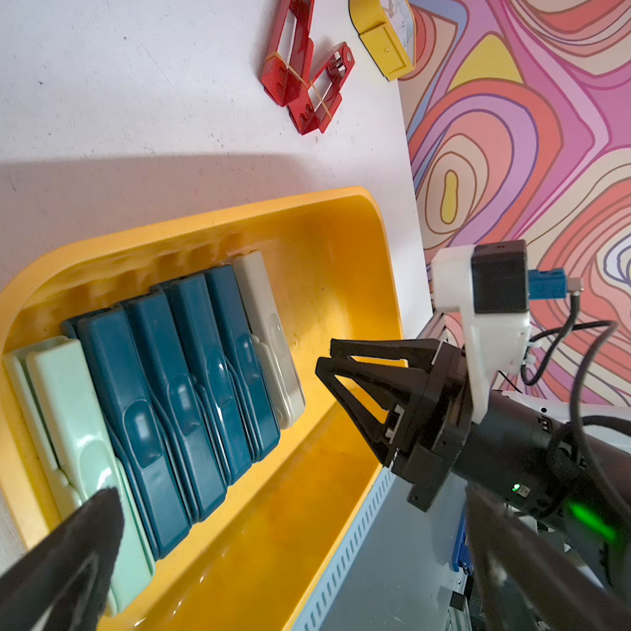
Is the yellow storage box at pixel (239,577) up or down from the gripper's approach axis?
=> down
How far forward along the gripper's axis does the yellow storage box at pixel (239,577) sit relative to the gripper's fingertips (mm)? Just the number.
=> 81
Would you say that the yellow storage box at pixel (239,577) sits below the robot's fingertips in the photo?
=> yes
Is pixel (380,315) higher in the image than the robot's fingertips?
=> yes
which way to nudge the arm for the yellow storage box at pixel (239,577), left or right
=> left
